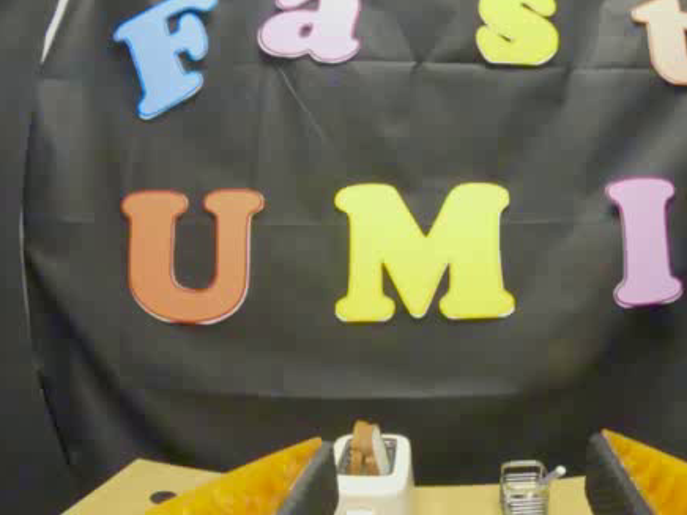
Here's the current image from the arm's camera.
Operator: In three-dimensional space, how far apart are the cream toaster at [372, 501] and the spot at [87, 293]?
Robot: 80.3 centimetres
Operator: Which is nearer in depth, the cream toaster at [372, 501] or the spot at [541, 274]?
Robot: The cream toaster at [372, 501]
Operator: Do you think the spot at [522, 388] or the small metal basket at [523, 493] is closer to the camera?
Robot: The small metal basket at [523, 493]
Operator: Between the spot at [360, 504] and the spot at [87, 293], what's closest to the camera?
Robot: The spot at [360, 504]
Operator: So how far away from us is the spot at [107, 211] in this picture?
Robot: 107.5 centimetres
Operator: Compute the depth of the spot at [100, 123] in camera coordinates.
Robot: 110.3 centimetres
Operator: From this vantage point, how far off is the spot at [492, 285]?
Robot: 94.8 centimetres
